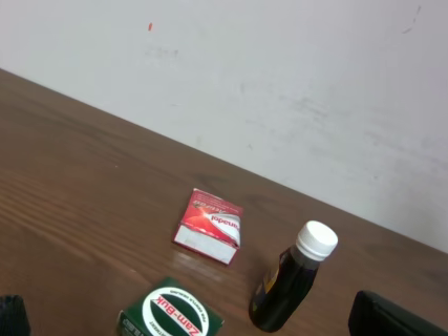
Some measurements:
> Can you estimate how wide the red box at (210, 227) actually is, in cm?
6.5 centimetres
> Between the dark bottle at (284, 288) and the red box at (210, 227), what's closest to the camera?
the dark bottle
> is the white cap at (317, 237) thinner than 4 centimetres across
yep
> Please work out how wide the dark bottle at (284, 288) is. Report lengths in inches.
1.3 inches
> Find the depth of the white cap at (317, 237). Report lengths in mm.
277 millimetres
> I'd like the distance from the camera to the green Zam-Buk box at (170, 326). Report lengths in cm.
25.7 centimetres
